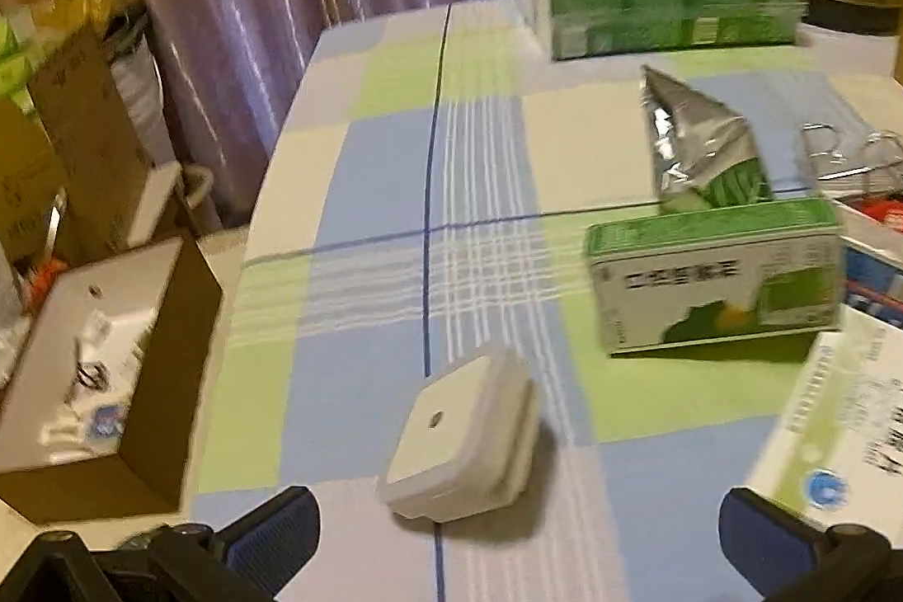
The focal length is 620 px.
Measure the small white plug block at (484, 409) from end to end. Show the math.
Real span: about 7.3 cm
Edge pixels: (436, 522), (511, 349)
Apparent span = sqrt((511 - 436)^2 + (522 - 349)^2) = 189 px
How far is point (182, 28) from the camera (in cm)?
123.6
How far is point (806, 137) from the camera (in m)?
0.374
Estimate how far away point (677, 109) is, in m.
0.379
